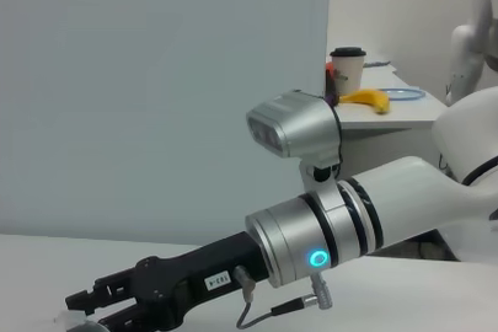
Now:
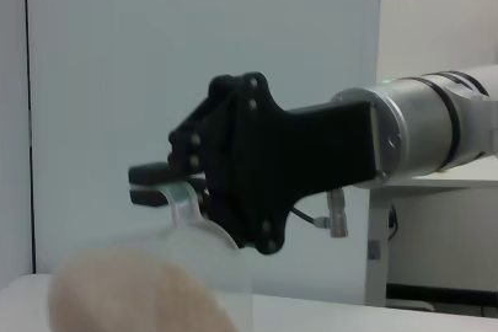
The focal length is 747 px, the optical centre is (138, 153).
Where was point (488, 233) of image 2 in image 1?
hidden
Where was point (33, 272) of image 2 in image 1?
out of view
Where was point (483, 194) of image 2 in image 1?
[422, 135]
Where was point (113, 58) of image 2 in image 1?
[54, 4]
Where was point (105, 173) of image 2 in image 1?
[49, 127]
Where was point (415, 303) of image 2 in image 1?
hidden
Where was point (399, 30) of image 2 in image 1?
out of view
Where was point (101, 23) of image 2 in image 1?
out of view
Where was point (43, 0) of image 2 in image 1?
out of view
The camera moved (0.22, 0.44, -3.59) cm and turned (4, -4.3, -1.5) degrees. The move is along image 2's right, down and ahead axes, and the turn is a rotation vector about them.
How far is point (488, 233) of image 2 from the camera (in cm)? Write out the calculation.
In image 1: hidden, so can't triangulate
Depth by eye ≈ 267.1 cm
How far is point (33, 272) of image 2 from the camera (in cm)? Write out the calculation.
In image 1: out of view, so can't triangulate
Depth by eye ≈ 96.6 cm
